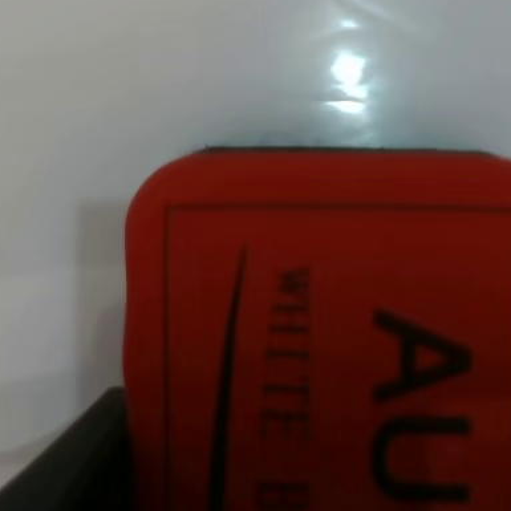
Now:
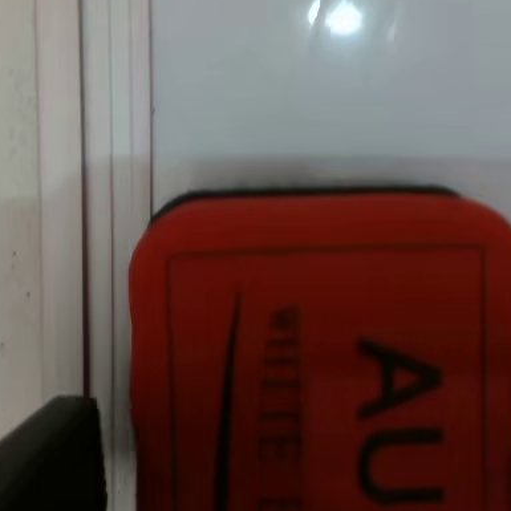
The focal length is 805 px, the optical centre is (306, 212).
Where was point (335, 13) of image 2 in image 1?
out of view
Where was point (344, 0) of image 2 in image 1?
out of view
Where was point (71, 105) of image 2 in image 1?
out of view
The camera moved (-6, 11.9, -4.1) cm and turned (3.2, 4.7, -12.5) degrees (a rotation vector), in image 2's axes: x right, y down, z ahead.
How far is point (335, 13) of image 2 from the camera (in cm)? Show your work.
Same point in image 1: out of view, so can't triangulate
Estimated depth ≈ 12.1 cm
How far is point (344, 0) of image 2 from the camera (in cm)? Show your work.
Same point in image 1: out of view, so can't triangulate
Estimated depth ≈ 12.0 cm
